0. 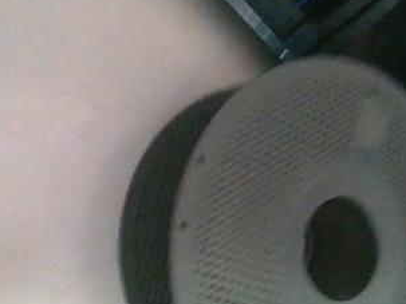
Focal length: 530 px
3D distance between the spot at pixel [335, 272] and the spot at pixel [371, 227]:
3 cm
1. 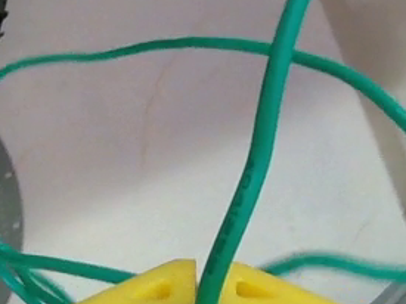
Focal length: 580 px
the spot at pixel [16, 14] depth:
44 cm
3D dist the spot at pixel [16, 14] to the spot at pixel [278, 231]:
31 cm
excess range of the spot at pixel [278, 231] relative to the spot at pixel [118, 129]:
9 cm
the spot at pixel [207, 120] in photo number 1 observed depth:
54 cm
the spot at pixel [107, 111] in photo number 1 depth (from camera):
47 cm
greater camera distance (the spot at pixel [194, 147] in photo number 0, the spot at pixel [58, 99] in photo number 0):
the spot at pixel [58, 99] in photo number 0
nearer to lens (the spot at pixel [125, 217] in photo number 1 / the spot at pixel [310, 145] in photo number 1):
the spot at pixel [125, 217] in photo number 1
